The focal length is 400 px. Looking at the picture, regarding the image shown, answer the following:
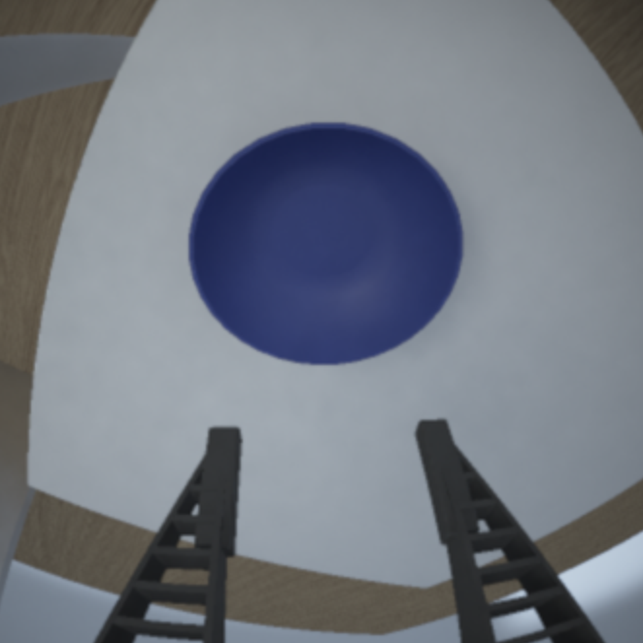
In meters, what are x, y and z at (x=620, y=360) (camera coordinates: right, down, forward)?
(0.322, 0.025, 0.345)

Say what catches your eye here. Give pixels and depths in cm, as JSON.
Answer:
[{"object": "bowl", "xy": [325, 243], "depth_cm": 26.6}]

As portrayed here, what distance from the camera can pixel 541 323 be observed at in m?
0.32

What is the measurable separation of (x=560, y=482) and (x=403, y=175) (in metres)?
0.53

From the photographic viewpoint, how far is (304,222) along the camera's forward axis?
256 mm

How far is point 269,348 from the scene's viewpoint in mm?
266

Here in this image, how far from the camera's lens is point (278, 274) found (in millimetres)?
277

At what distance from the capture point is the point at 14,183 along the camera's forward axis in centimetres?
79.0

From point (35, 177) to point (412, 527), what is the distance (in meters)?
1.14

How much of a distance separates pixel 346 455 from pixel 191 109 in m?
0.36

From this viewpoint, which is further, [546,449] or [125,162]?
[546,449]

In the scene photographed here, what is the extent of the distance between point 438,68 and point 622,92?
0.98m

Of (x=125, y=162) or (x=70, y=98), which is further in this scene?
(x=70, y=98)

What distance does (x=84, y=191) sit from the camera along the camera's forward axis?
231mm

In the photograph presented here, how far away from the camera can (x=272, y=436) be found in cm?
39.2

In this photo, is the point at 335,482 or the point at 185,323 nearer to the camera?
the point at 185,323

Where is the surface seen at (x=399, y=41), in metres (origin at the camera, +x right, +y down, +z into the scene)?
(0.046, -0.164, 0.191)

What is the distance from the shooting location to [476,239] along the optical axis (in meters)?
0.27
